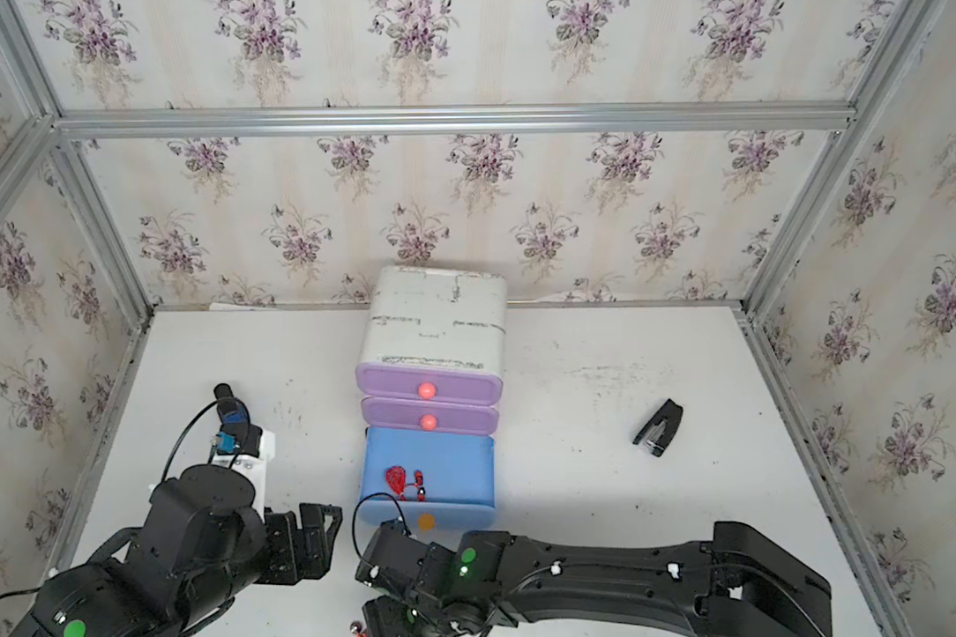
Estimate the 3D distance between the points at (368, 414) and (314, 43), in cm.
52.7
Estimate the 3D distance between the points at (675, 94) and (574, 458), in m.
0.58
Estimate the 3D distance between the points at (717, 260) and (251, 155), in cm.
85.1
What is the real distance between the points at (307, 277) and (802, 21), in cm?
87.1
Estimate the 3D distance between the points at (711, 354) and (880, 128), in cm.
43.1
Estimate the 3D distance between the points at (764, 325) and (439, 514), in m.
0.79
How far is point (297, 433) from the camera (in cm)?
105.6
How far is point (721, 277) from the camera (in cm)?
124.4
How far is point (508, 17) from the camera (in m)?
0.88
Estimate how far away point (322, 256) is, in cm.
119.0
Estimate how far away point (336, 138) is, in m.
1.02
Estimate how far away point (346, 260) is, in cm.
119.0
